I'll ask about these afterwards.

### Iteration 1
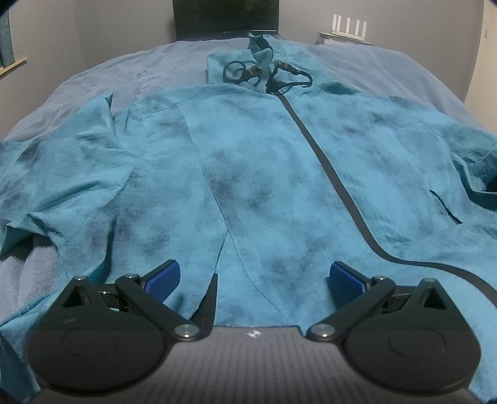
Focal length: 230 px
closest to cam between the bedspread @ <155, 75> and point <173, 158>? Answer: point <173, 158>

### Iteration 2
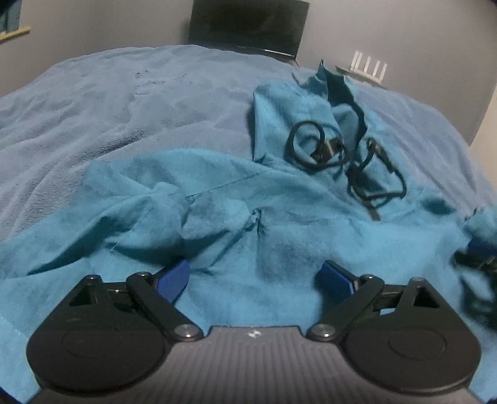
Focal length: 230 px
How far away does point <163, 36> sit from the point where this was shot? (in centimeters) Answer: 127.7 cm
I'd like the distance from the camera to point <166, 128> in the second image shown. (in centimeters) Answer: 25.2 cm

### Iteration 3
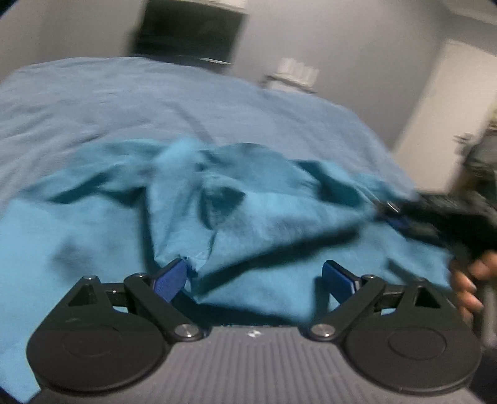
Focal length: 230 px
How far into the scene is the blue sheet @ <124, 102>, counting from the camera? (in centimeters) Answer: 46.0 cm
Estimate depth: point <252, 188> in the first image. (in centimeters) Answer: 27.4 cm
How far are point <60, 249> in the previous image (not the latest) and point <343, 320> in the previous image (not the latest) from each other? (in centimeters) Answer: 15.9 cm
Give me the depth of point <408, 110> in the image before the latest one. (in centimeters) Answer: 63.9 cm
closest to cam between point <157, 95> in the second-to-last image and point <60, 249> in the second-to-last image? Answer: point <60, 249> in the second-to-last image
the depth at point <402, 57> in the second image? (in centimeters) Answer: 125.6 cm
